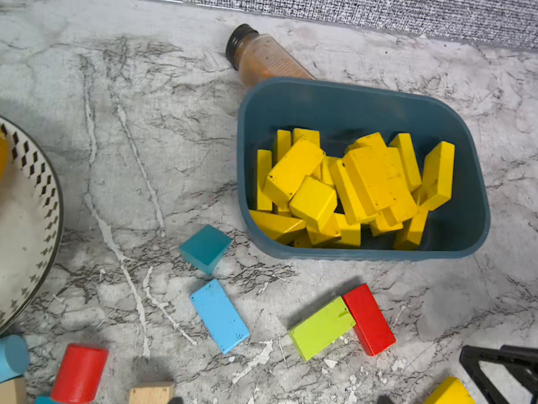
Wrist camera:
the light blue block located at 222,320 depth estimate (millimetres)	256
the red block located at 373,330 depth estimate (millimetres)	280
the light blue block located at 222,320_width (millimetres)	28
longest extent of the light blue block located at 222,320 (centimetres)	5.5
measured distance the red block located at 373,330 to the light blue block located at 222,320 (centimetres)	14.0
